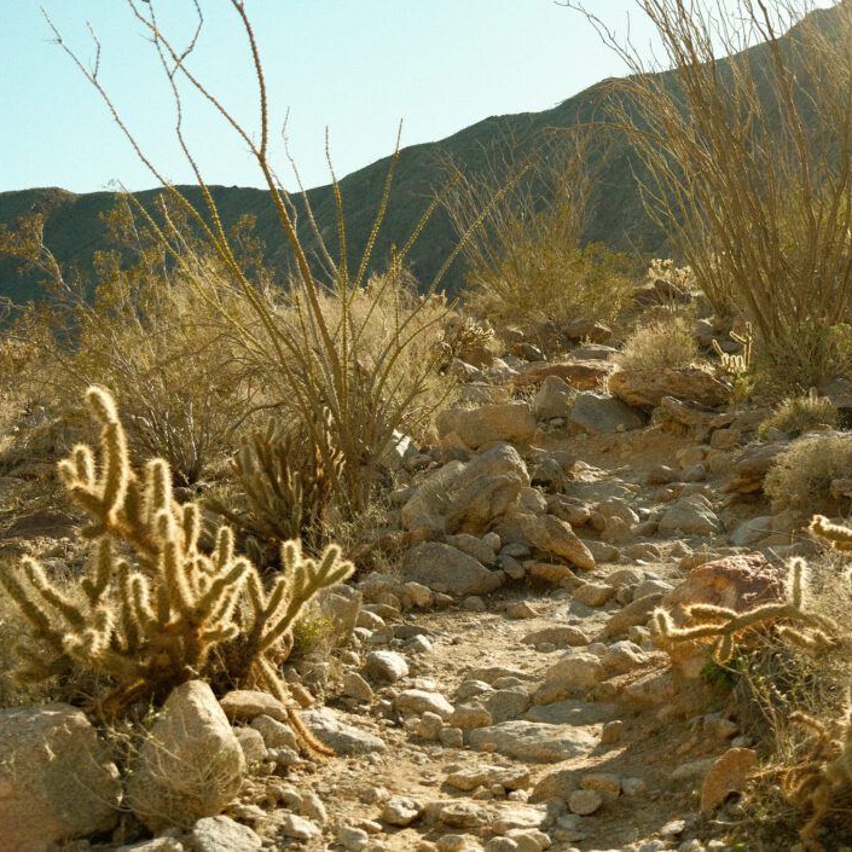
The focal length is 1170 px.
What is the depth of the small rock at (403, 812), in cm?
324.6
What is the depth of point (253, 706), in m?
3.588
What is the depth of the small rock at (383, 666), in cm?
445.3
